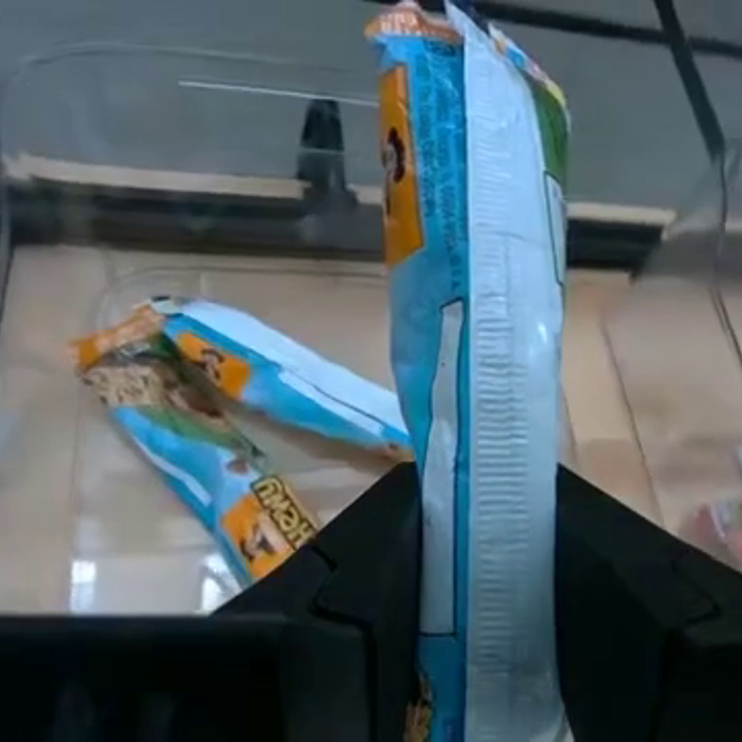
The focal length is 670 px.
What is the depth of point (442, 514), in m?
0.089
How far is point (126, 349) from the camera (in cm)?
25.3
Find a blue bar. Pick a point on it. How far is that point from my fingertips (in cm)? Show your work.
Where the fingertips would meet: at (480, 494), depth ≈ 11.0 cm
Blue bar: at (481, 310), depth ≈ 8.8 cm
Ahead = object depth - fingertip depth = 8.8 - 11.0 = -2.2 cm
Right of the fingertips ≈ -0.2 cm
Down from the fingertips ≈ -2.8 cm
Straight-line distance = √(ahead² + right² + down²) = √((-2.2)² + (-0.2)² + (-2.8)²) = 3.6 cm
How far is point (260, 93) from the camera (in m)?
0.316
